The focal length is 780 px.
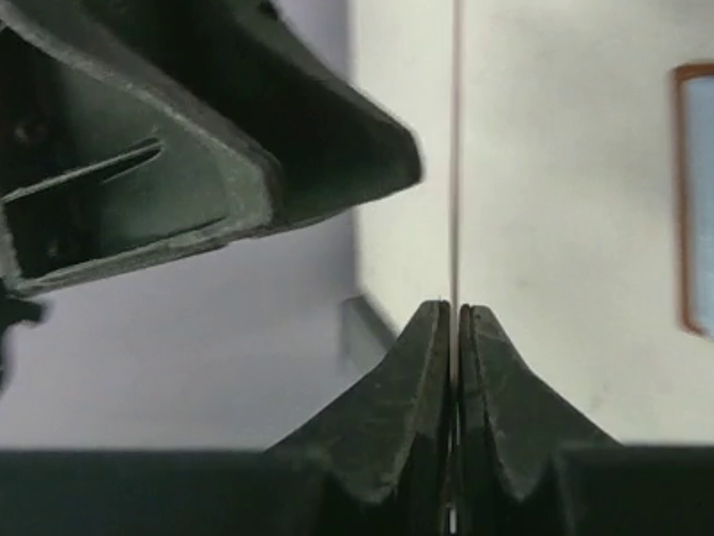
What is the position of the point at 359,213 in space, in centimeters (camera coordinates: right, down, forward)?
(0.5, -5.0, 71.7)

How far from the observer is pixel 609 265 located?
0.349 metres

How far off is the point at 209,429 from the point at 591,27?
607 mm

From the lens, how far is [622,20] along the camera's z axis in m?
0.306

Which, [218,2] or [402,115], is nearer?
[218,2]

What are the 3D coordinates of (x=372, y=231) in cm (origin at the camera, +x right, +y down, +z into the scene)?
(1.6, -3.3, 68.5)

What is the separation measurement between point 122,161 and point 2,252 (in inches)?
1.66

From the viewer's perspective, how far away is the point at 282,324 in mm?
793

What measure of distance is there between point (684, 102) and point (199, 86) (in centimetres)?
17.7

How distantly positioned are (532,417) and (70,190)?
0.496 feet

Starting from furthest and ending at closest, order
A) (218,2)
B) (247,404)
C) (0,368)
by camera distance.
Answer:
(247,404)
(0,368)
(218,2)

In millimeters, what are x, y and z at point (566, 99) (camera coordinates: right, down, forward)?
(100, -80, 357)

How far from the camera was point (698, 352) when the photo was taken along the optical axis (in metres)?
0.300

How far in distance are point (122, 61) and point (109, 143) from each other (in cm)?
2.0

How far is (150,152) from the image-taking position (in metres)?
0.176

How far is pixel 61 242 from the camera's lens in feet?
0.662

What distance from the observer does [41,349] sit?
724mm

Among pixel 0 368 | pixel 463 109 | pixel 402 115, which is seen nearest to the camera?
pixel 0 368

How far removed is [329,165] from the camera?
0.660 feet

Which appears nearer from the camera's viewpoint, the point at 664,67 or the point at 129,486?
the point at 129,486

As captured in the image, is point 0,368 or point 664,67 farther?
point 0,368

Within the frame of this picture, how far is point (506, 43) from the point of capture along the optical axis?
1.319 feet
